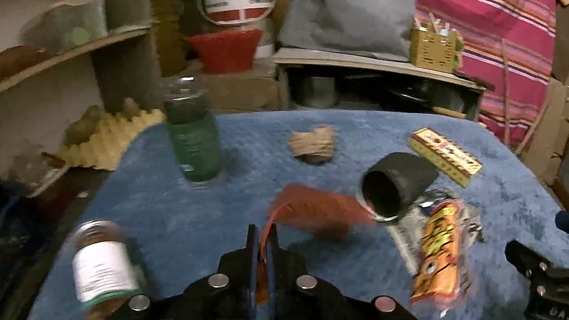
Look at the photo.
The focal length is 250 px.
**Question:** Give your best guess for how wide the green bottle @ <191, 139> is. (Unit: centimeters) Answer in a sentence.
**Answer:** A gripper closing on the green bottle @ <191, 139> needs an opening of about 5.1 cm.

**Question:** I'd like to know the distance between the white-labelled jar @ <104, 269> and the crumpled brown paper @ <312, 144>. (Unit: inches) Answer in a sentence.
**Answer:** The distance separating the white-labelled jar @ <104, 269> and the crumpled brown paper @ <312, 144> is roughly 10.3 in.

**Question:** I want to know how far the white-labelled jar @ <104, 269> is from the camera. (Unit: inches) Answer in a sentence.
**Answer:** The white-labelled jar @ <104, 269> lies at roughly 5.8 in from the camera.

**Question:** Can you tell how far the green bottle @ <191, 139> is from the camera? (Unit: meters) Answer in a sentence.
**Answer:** Along the camera's viewing axis, the green bottle @ <191, 139> is 0.249 m out.

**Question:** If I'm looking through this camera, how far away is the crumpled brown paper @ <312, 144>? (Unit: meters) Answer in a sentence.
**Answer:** From where the picture was taken, the crumpled brown paper @ <312, 144> is about 0.311 m away.

